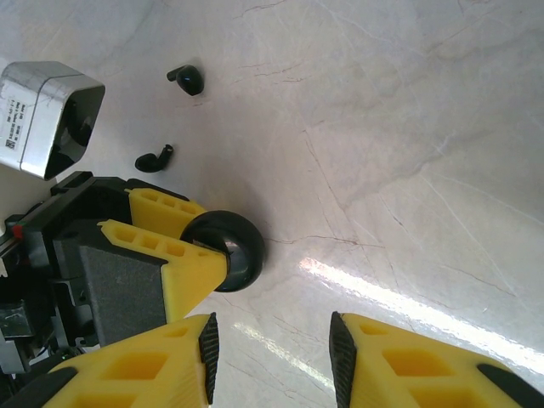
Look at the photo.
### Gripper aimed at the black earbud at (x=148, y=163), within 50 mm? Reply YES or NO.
NO

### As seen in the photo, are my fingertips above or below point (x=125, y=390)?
In the photo, the fingertips are above point (x=125, y=390).

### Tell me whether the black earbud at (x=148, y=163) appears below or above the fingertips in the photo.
In the photo, the black earbud at (x=148, y=163) is above the fingertips.

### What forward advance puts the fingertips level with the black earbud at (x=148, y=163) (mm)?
I'd say 159 mm.

